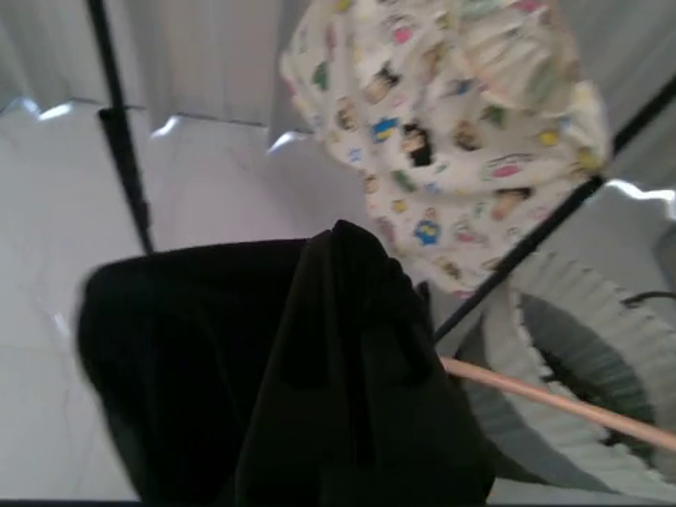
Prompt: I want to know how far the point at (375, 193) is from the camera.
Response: 75.0 centimeters

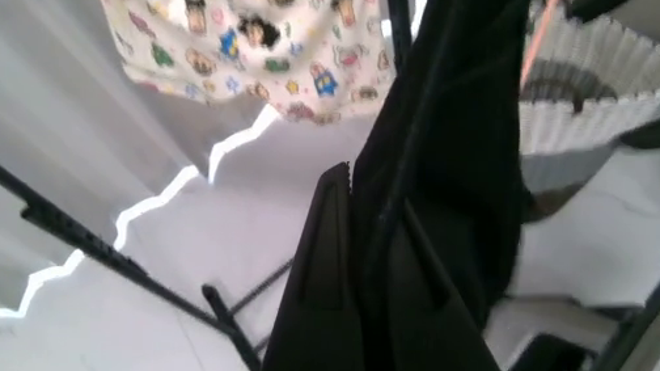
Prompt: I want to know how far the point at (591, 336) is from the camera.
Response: 79.4 centimeters

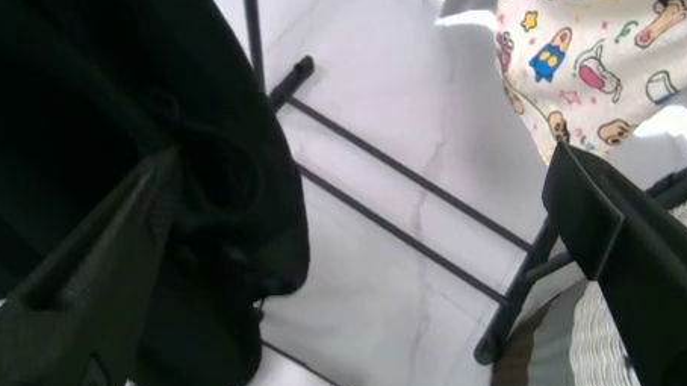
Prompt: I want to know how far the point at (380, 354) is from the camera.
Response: 103.3 centimeters

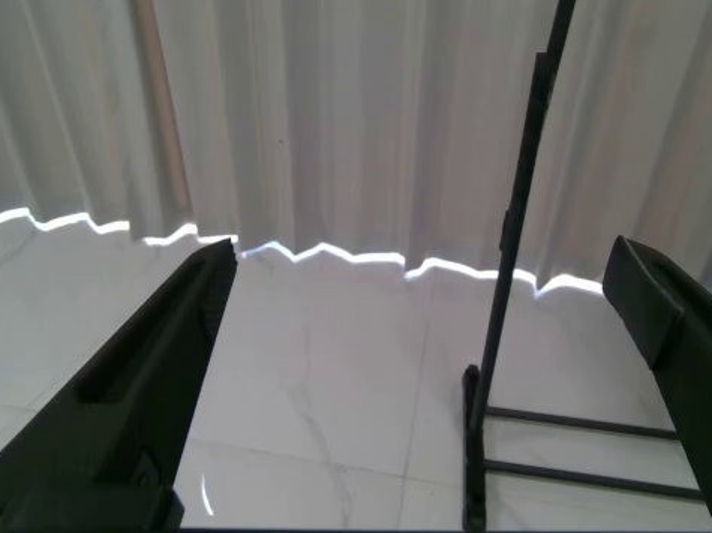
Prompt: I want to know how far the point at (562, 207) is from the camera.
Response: 137.3 centimeters

